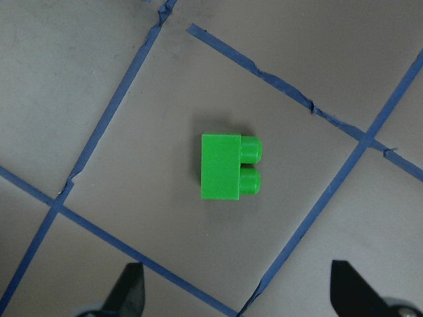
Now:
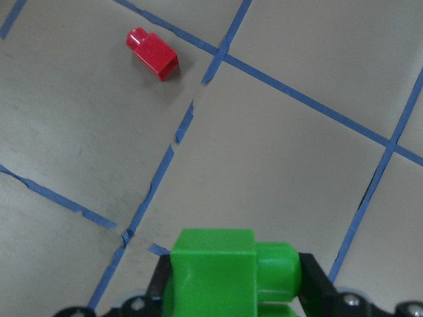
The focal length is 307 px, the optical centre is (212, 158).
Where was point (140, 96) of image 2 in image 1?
out of view
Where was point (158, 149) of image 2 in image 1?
out of view
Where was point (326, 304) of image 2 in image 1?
on the gripper
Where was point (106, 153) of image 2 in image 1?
out of view
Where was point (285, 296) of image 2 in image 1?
moved
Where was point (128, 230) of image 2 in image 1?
[165, 7]
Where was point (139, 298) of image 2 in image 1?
on the gripper
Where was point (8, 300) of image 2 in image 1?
[37, 78]
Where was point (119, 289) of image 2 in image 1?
[152, 76]
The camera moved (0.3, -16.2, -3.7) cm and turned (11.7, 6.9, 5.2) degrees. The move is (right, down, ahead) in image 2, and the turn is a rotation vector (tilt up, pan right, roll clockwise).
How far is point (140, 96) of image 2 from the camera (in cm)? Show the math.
Match in image 1: out of view, so can't triangulate
Depth ≈ 36.3 cm
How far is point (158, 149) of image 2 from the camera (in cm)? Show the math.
Match in image 1: out of view, so can't triangulate
Depth ≈ 36.1 cm
